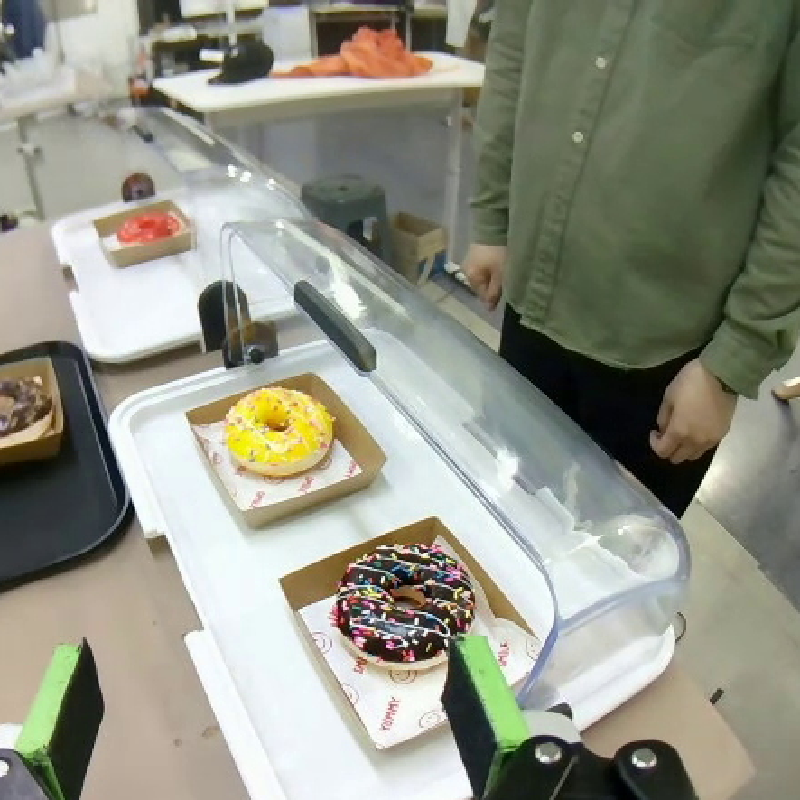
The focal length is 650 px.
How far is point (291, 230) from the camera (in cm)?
52.4
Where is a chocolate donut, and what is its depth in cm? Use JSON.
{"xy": [394, 632], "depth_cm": 40.2}
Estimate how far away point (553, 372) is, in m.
0.765
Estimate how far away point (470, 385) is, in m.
0.367
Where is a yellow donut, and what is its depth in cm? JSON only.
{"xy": [279, 428], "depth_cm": 56.9}
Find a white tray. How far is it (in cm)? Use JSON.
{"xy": [331, 795], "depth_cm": 35.6}
